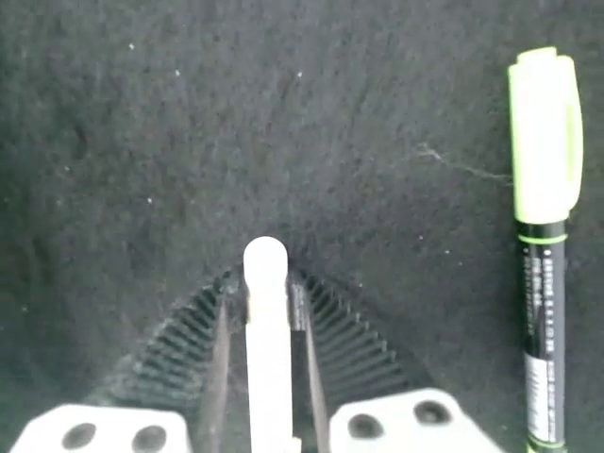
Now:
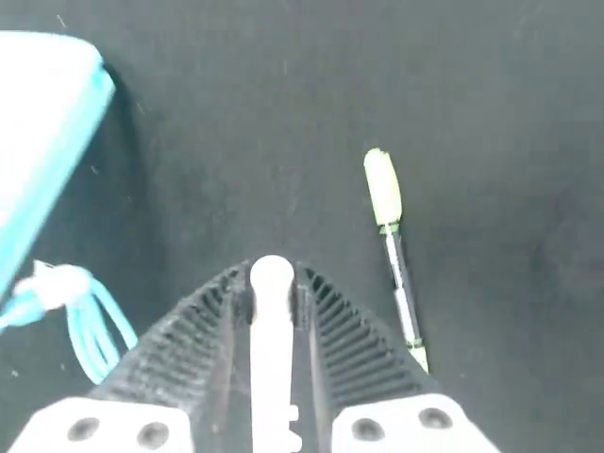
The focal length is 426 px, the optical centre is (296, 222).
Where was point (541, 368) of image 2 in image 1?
out of view
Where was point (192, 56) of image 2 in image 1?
out of view
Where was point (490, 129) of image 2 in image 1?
out of view
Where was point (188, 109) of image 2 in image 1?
out of view
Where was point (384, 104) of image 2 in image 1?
out of view
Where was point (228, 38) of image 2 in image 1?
out of view
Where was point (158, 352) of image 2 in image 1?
on the gripper
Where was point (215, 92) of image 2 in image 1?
out of view
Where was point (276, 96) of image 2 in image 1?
out of view
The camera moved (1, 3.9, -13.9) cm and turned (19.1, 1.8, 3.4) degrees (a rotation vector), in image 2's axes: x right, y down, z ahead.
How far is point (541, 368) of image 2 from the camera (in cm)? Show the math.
Same point in image 1: out of view, so can't triangulate
Estimated depth ≈ 24.7 cm
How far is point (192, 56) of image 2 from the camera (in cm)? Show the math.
Same point in image 1: out of view, so can't triangulate
Estimated depth ≈ 25.6 cm
